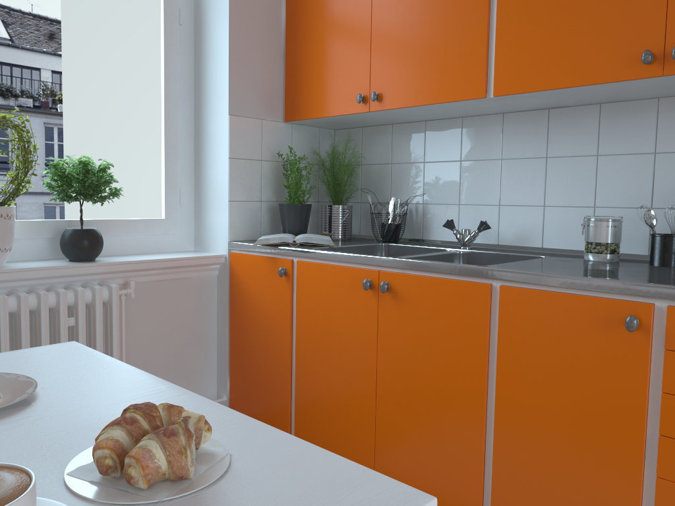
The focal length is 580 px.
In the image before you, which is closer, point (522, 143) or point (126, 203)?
point (522, 143)

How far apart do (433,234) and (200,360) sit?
118cm

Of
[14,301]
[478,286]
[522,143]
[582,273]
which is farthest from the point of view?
[522,143]

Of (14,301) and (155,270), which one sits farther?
(155,270)

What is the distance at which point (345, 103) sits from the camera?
97.2 inches

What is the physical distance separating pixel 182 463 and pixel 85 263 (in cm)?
177

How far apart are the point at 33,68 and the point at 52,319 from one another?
0.94 meters

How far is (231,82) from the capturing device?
2.53 m

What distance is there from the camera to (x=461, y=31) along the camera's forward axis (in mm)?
2071

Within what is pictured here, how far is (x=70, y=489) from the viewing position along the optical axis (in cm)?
56

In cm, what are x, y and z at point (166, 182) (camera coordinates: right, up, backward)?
(-69, 28, -261)

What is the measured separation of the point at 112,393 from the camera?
33.0 inches

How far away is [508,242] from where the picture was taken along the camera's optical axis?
236cm

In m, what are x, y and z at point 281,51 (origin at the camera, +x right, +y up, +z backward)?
(-0.18, 0.91, -2.72)

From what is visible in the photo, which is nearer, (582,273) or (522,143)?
(582,273)

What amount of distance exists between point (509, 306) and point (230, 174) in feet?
4.54

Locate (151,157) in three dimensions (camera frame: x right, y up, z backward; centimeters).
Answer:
(-74, 39, -256)

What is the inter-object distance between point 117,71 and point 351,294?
136 centimetres

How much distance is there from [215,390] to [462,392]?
131 centimetres

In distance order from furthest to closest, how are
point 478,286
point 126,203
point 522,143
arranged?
point 126,203 → point 522,143 → point 478,286

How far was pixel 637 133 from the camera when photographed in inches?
79.2

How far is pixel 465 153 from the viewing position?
249cm

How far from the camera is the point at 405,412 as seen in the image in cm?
193
